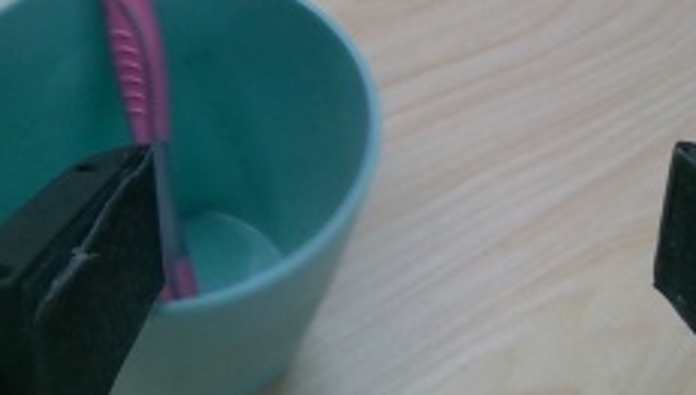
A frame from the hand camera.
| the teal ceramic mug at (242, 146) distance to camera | 19.4 cm. |
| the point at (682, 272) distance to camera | 9.4 cm. |
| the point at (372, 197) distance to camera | 24.3 cm. |
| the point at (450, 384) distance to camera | 20.8 cm. |
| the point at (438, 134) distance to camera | 26.4 cm. |
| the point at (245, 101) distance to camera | 17.9 cm. |
